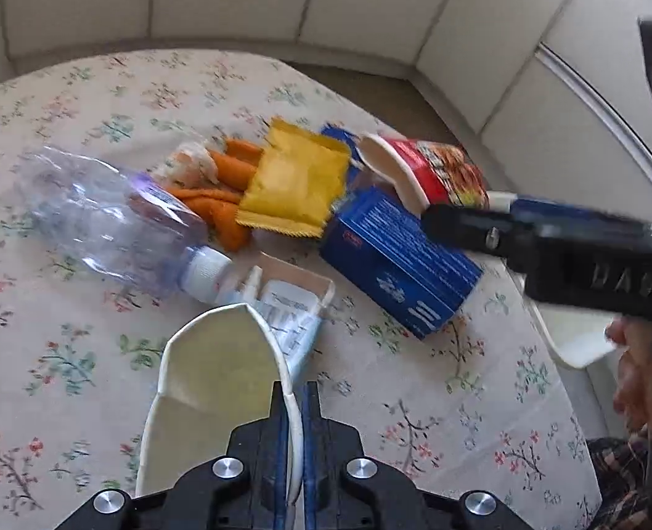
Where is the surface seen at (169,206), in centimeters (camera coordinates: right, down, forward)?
(-9.5, -3.7, 21.8)

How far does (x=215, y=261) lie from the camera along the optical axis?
0.21m

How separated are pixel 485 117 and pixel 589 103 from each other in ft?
1.04

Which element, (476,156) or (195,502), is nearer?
(195,502)

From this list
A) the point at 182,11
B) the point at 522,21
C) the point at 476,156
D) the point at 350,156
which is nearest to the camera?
the point at 350,156

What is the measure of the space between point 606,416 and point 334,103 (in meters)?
0.82

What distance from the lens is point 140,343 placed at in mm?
208

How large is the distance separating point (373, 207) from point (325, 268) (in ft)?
0.19

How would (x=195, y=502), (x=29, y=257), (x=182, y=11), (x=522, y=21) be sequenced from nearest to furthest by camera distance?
(x=195, y=502) < (x=29, y=257) < (x=522, y=21) < (x=182, y=11)

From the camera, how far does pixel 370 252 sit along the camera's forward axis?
0.26 m

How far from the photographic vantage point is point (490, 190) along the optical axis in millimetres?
943

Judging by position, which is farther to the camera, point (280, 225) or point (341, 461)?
point (280, 225)

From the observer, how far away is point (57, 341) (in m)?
0.19

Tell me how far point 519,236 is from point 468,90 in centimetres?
99.2

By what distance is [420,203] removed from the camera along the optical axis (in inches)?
11.54

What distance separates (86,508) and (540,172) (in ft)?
2.99

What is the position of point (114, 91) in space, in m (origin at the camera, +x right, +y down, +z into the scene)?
(-0.216, -0.189, 0.326)

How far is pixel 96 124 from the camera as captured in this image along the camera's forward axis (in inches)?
11.53

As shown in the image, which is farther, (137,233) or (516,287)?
(516,287)

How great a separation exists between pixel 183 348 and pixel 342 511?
0.342 ft

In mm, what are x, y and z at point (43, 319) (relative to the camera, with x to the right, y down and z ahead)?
(-179, 31, 192)

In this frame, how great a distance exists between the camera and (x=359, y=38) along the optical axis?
3.198 ft

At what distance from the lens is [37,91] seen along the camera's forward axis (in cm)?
30.1
